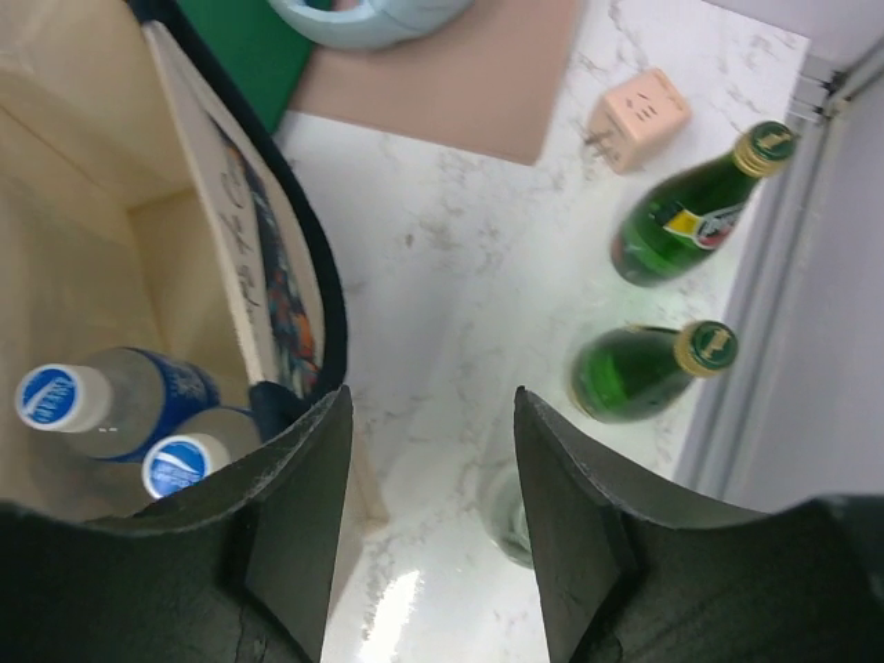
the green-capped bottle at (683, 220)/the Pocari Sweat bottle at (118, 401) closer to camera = The Pocari Sweat bottle
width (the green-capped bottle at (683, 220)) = 0.051 meters
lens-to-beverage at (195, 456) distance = 0.231 meters
